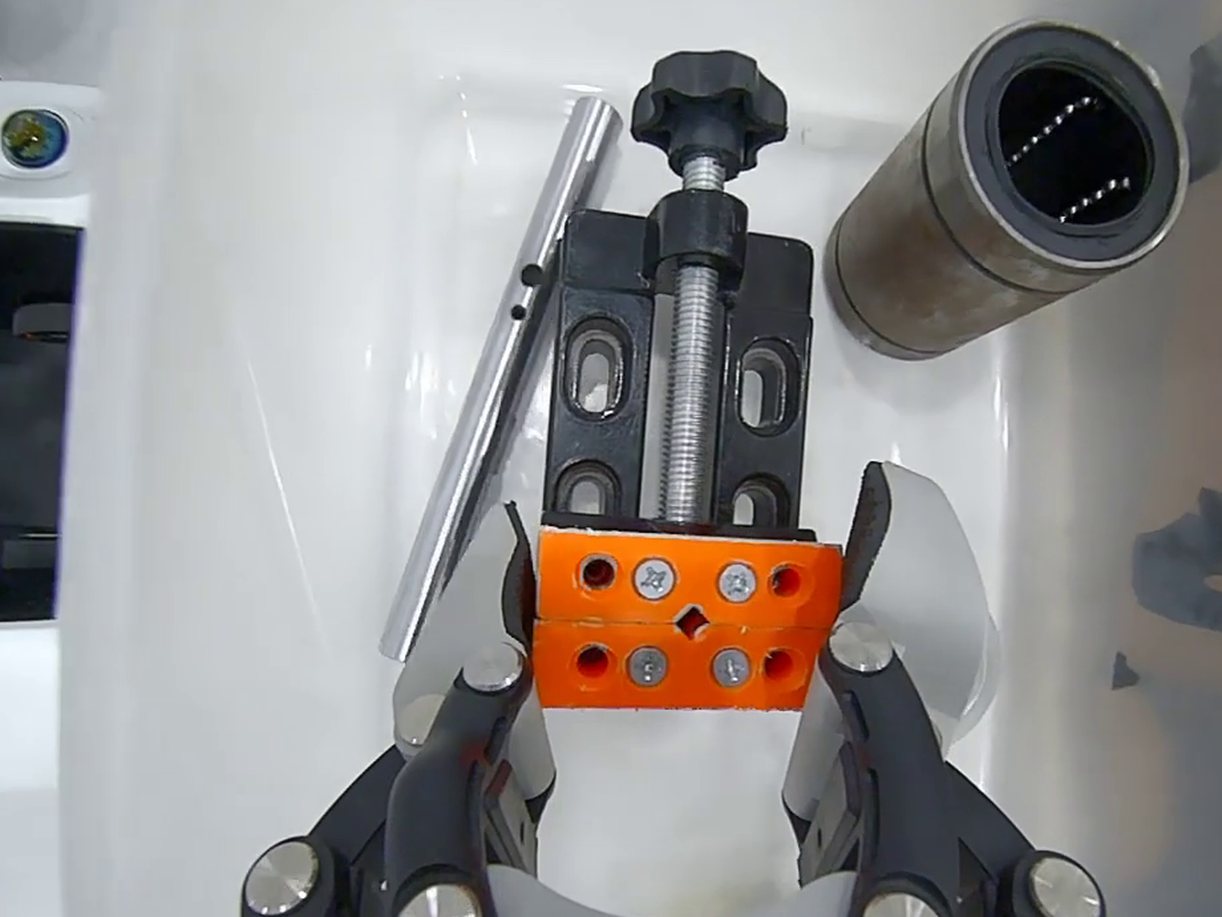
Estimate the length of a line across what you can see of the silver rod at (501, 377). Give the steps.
True span ≈ 16.0 cm
Opposite edges: (400, 659), (601, 100)
Span in the image = √((601 - 400)² + (659 - 100)²) = 594 px
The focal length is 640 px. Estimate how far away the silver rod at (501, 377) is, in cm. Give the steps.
Depth = focal length · true span / span in the image = 640 · 16.0 / 594 = 17.2 cm
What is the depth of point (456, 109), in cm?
17.2
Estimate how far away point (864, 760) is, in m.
0.076
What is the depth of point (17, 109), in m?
0.429
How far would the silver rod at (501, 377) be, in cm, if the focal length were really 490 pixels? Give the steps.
Depth = focal length · true span / span in the image = 490 · 16.0 / 594 = 13.2 cm
